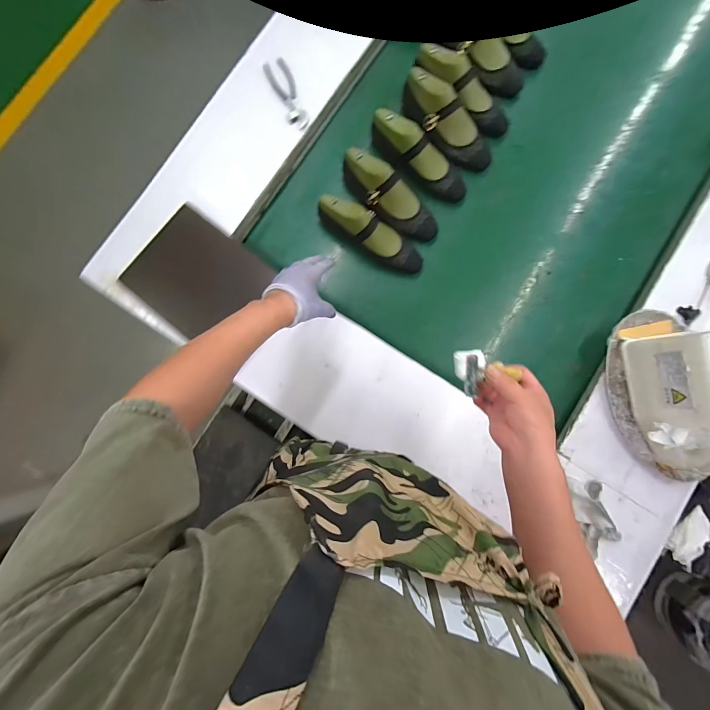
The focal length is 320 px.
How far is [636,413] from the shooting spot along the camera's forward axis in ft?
2.046

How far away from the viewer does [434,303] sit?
0.788m

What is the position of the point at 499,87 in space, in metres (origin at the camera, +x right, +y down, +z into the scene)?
(0.367, -0.678, 0.811)

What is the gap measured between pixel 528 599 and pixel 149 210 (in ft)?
3.156

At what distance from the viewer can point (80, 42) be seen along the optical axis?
1.762 metres

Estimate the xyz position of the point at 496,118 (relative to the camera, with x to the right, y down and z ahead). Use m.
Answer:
(0.329, -0.550, 0.746)

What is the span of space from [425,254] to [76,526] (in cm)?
75.3

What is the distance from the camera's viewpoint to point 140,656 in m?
0.152

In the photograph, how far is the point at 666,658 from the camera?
1196 millimetres

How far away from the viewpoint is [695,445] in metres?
0.542

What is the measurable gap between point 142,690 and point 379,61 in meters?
1.093

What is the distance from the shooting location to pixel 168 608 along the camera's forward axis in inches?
6.85

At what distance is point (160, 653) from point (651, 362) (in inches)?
30.46

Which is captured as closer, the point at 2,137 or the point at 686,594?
the point at 686,594

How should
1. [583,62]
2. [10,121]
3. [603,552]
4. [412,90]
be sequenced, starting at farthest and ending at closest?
[10,121] → [583,62] → [412,90] → [603,552]

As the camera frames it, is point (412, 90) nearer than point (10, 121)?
Yes

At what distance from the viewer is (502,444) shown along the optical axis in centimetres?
43.0

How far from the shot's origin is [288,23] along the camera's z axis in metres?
0.804

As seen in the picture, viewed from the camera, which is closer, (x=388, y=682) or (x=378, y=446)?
(x=388, y=682)

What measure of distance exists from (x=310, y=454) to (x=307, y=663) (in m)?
0.402

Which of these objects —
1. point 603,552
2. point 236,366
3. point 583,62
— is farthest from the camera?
point 583,62

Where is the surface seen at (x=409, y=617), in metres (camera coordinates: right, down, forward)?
(0.032, 0.156, 0.191)
